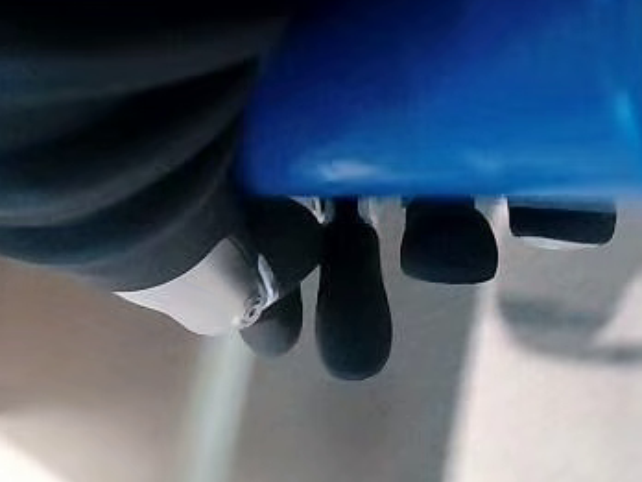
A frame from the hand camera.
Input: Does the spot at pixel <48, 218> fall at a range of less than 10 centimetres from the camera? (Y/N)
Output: Y
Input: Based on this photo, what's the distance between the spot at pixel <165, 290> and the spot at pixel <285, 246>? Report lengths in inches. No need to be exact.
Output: 1
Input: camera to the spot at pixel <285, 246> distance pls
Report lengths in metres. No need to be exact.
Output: 0.12
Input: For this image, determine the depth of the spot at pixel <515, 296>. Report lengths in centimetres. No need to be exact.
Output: 48
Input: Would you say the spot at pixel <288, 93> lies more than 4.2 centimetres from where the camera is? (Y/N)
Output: Y
